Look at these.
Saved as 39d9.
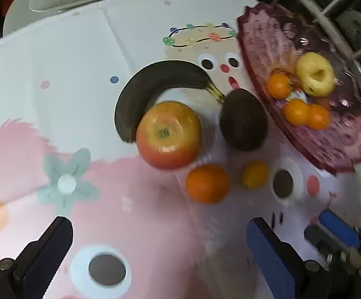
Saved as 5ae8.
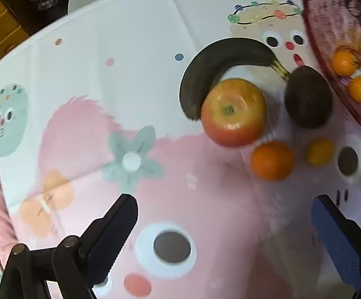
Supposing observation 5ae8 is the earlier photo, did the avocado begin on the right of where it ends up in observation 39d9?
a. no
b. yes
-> b.
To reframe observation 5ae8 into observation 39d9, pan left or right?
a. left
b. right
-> b.
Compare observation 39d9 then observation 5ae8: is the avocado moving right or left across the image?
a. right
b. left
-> a.
